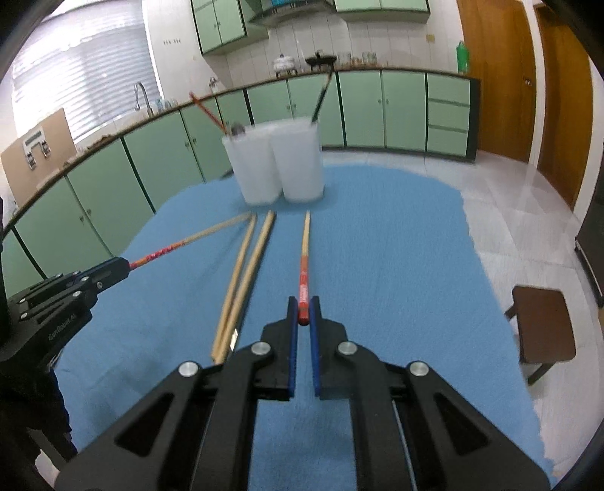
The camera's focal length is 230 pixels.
Prompt: From this vantage point, how far off is point column 424, row 347?
Response: 0.166 m

Prompt: Give me the depth of point column 492, row 256.
Response: 0.809 m

Prompt: Figure out whether point column 459, row 277 or point column 178, row 235 is nearer the camera.
Response: Point column 459, row 277

